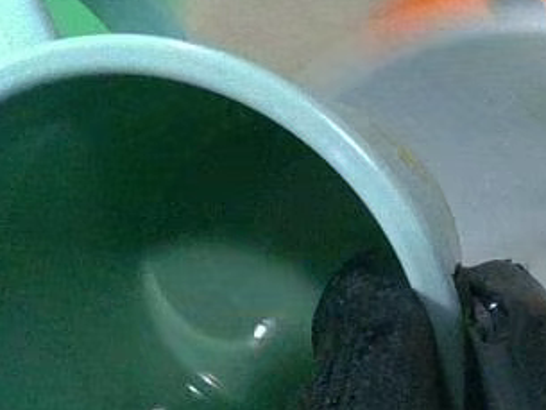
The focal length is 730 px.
- Range to the spot at pixel [231, 77]? Round it.
- 3 inches
- What's the range from the camera to the pale green ceramic mug seen at [138, 341]? Round it.
- 6 inches
- Please tell me the depth of the spot at pixel [258, 319] as seen from the camera. Round it.
- 6 inches
